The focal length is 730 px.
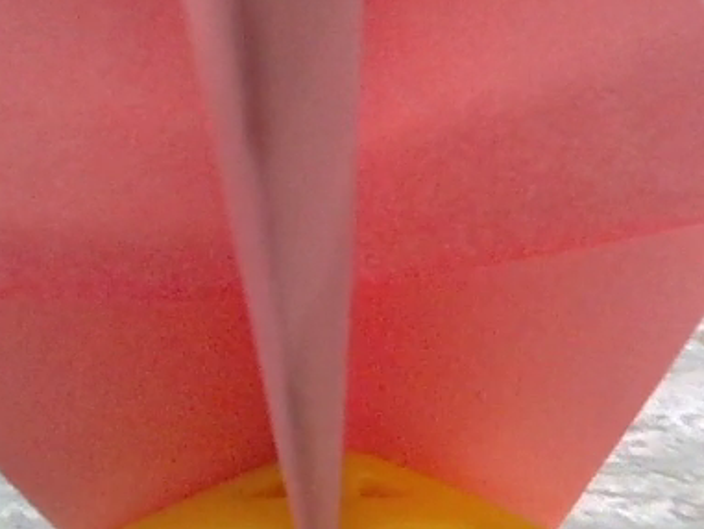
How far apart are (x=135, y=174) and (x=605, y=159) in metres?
0.044

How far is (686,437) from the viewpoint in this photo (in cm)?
13.4

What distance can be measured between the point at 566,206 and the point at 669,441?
0.083 metres

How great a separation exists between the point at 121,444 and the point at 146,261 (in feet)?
0.076

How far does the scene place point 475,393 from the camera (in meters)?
0.078

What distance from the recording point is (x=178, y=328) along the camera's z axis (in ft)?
0.220

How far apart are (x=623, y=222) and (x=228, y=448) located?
0.046 metres

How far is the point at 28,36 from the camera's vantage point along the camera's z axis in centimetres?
6.7

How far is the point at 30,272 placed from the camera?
0.208 ft

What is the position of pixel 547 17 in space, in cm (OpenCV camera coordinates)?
(1.9, -2.5, 7.2)

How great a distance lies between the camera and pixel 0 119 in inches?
2.57

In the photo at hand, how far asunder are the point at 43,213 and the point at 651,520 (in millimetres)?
125

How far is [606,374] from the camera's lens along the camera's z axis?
0.264ft

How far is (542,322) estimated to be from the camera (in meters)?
0.074

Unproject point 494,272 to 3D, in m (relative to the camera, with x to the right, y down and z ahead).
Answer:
(0.013, 0.001, 0.068)

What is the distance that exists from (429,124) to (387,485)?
3.9cm

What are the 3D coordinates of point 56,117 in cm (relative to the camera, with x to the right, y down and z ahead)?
(-2.8, -1.4, 6.6)

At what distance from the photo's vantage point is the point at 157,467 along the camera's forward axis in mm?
79
